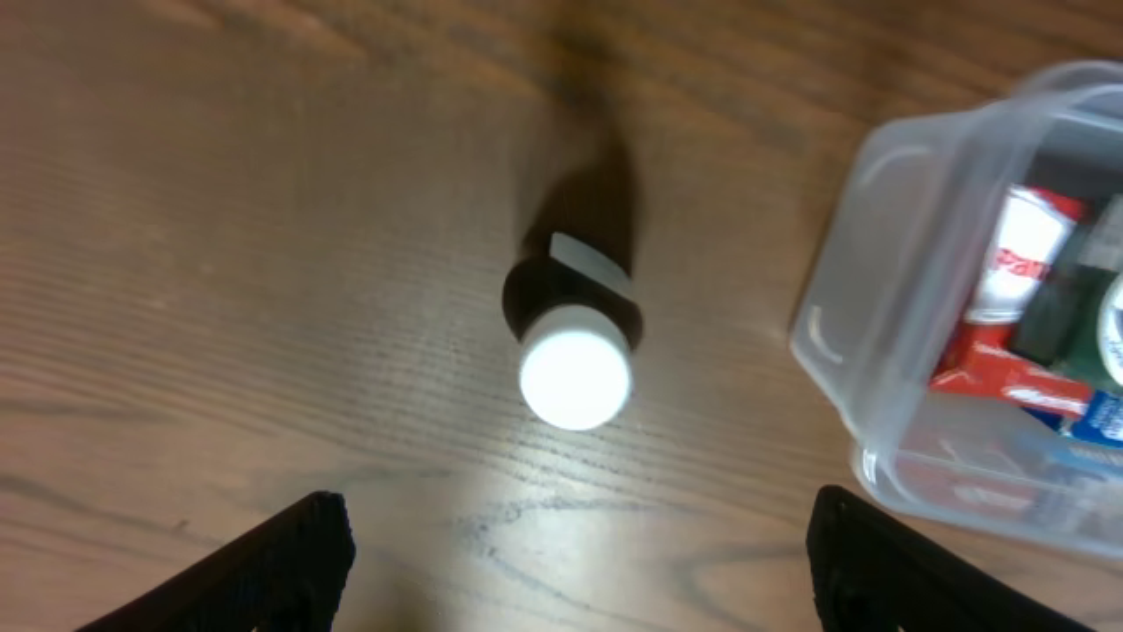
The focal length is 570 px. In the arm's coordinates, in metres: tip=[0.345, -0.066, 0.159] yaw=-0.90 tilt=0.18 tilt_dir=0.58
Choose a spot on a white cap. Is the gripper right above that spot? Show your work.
White cap: pixel (574, 371)
Going straight down, the gripper lands at: (559, 386)
Error right in the image: about 0.004 m
Error up in the image: about 0.005 m
Image right, in the arm's axes = (cos(yaw), sin(yaw)) = (cos(-0.90), sin(-0.90)) = (0.622, -0.783)
Image up, in the arm's axes = (-sin(yaw), cos(yaw)) = (0.783, 0.622)
Move = error right * image right + error up * image up = 0.004 * (0.622, -0.783) + 0.005 * (0.783, 0.622) = (0.006, 0.000) m
Goal = tip + move = (0.345, -0.066) + (0.006, 0.000) = (0.351, -0.066) m
Distance to move = sqrt(0.006^2 + 0.000^2) = 0.006 m
Lined up (within 0.02 m)? 0.006 < 0.02, so yes
